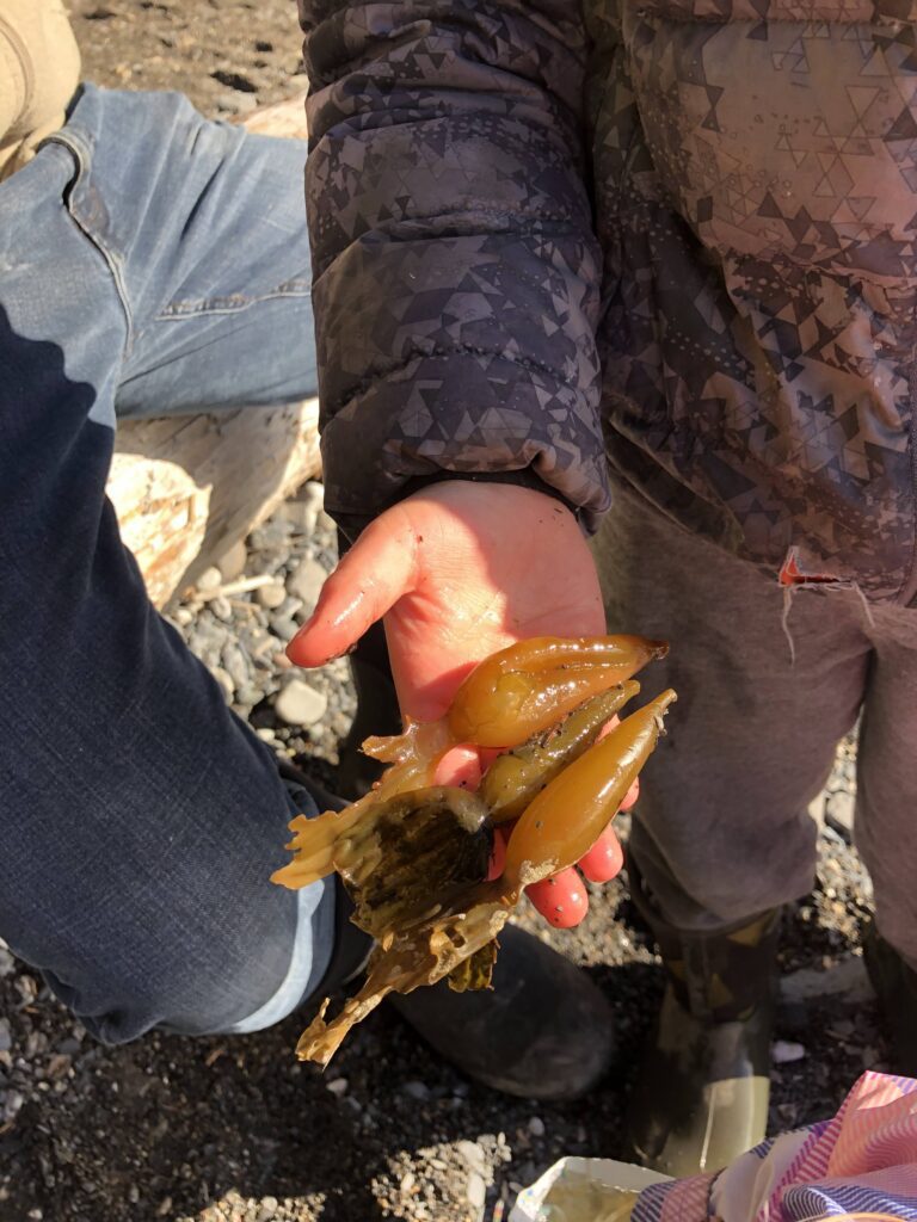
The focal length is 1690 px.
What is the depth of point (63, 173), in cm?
112.9
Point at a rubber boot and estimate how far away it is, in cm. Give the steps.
Pixel: (706, 1048)
Opposite edges: (689, 1174), (722, 932)
Size in pixels = √((722 − 689)² + (1174 − 932)²) = 244 px
Actual size ≈ 17.0 cm
Distance from the camera = focal length × actual size ÷ size in pixels = 1690 × 17.0 ÷ 244 = 117.7 cm
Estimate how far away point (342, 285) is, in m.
0.832
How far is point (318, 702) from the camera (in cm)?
137.1
